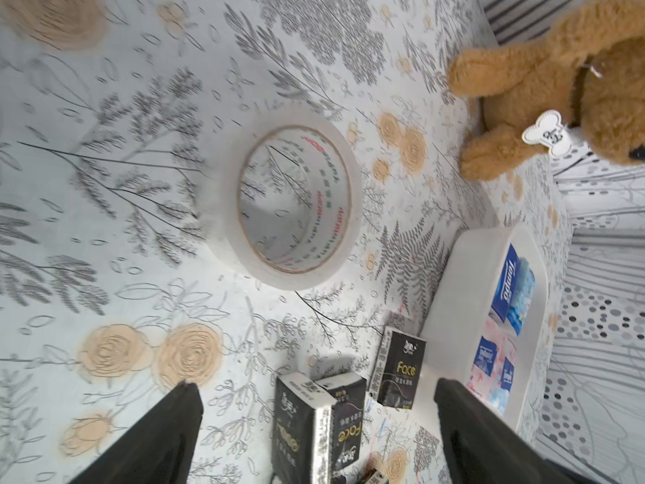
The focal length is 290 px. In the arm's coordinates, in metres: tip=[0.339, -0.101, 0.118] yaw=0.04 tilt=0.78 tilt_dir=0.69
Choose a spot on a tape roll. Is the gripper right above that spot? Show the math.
Tape roll: at (283, 211)
Going straight down, the gripper lands at: (208, 314)
Error right in the picture ≈ 0.055 m
Error up in the picture ≈ 0.061 m
Picture right, in the arm's axes = (cos(yaw), sin(yaw)) = (cos(0.04), sin(0.04)) = (0.999, 0.040)
Picture up, in the arm's axes = (-sin(yaw), cos(yaw)) = (-0.040, 0.999)
Move = error right × picture right + error up × picture up = 0.055 × (0.999, 0.040) + 0.061 × (-0.040, 0.999) = (0.053, 0.063) m
Target = tip + move = (0.339, -0.101) + (0.053, 0.063) = (0.392, -0.038) m
Distance to move = √(0.053² + 0.063²) = 0.082 m
Lined up (within 0.02 m)? 0.082 ≥ 0.02, so no
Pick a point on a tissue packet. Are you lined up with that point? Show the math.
Tissue packet: at (525, 280)
Going straight down, the gripper lands at: (208, 314)
Error right in the picture ≈ 0.338 m
Error up in the picture ≈ -0.011 m (measured parallel to the ground, though from here the point appears above the landing spot)
Picture right, in the arm's axes = (cos(yaw), sin(yaw)) = (cos(0.04), sin(0.04)) = (0.999, 0.040)
Picture up, in the arm's axes = (-sin(yaw), cos(yaw)) = (-0.040, 0.999)
Move = error right × picture right + error up × picture up = 0.338 × (0.999, 0.040) + (-0.011) × (-0.040, 0.999) = (0.338, 0.003) m
Target = tip + move = (0.339, -0.101) + (0.338, 0.003) = (0.677, -0.098) m
Distance to move = √(0.338² + 0.003²) = 0.338 m
Lined up (within 0.02 m)? 0.338 ≥ 0.02, so no
